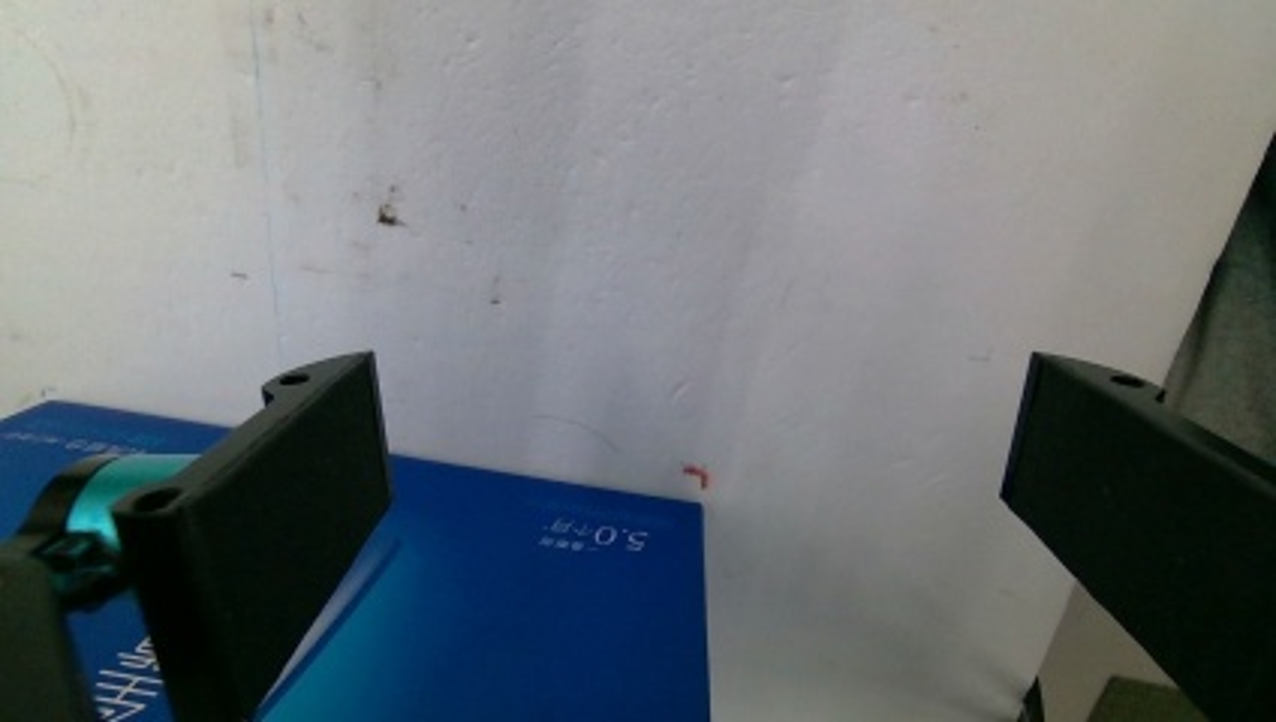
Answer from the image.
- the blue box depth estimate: 18 centimeters
